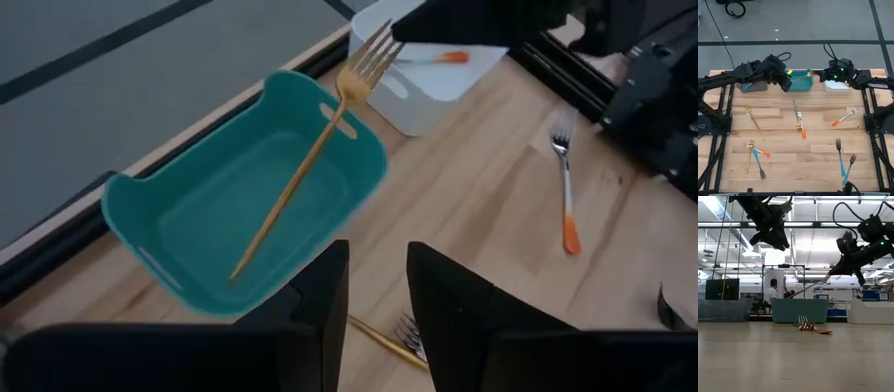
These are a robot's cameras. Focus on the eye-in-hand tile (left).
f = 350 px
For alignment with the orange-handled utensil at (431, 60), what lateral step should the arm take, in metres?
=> 0.096 right
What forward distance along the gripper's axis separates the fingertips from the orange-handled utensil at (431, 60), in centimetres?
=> 41.0
